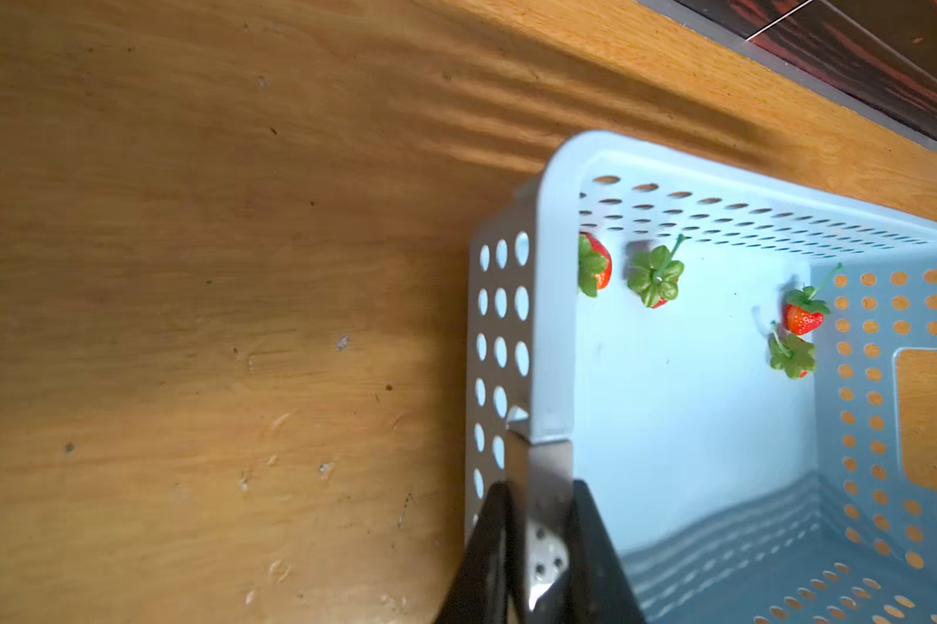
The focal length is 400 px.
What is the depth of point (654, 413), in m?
0.223
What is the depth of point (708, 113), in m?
0.286
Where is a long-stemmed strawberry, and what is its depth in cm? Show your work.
Position in the image: (652, 282)
Endpoints: (649, 307), (662, 245)
Apparent size = sqrt((662 - 649)**2 + (307 - 245)**2) = 63 px
True size ~ 3.2 cm
Distance from the camera = focal length * true size / apparent size = 400 * 3.2 / 63 = 20.3 cm
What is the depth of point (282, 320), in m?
0.144
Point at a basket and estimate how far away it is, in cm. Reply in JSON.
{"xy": [765, 512], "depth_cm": 26.2}
